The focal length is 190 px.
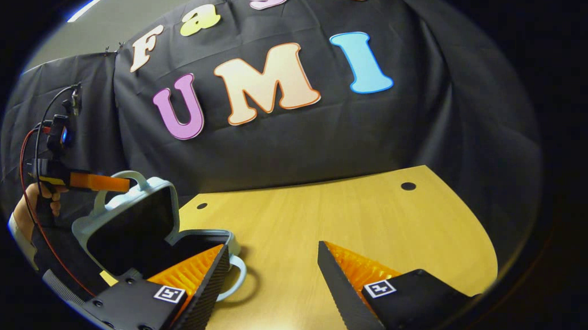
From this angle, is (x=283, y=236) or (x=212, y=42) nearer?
(x=283, y=236)

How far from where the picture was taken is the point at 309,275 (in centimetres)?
32.4

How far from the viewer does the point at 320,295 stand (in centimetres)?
26.9

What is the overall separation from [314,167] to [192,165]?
1.767 feet

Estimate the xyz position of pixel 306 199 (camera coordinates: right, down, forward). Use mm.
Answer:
(45, 136, 623)

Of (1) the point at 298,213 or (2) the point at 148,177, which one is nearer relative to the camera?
(1) the point at 298,213

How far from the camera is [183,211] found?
2.240ft

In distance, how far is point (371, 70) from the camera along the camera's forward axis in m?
0.544

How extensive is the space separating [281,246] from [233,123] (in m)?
0.522

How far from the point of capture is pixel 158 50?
53.0cm

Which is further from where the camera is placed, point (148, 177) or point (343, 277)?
point (148, 177)

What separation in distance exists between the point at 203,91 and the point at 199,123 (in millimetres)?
156

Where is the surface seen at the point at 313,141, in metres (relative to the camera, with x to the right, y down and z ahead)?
(0.074, -0.096, 0.662)

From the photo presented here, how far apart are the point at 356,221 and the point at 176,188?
830 mm

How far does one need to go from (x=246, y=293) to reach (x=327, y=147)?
0.582m

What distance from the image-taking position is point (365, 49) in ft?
1.686

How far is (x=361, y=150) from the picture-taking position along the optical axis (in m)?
0.656

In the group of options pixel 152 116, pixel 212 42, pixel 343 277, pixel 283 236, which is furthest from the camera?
pixel 152 116

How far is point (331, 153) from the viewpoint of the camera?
0.672 metres

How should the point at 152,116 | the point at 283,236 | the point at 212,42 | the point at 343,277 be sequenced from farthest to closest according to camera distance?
the point at 152,116 → the point at 212,42 → the point at 283,236 → the point at 343,277

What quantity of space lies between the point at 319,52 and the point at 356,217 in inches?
25.23

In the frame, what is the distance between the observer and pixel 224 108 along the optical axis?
0.636m

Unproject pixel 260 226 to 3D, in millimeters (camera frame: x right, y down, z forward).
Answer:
(-101, 217, 524)
